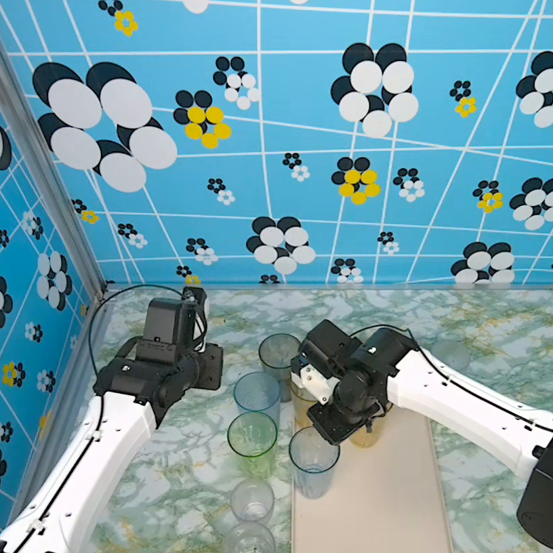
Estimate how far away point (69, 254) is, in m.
1.149
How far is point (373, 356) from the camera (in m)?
0.600
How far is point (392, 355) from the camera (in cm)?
59.8
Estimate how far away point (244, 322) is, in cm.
116.3
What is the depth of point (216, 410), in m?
1.015
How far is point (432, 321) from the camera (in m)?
1.163
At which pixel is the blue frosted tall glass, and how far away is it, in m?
(256, 391), 0.944 m
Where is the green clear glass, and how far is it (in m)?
(251, 433), 0.892 m
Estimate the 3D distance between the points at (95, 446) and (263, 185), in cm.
72.6
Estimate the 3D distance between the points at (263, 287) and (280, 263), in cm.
8.6
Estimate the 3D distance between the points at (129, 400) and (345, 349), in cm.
27.9
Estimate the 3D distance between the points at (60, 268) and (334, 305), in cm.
62.7
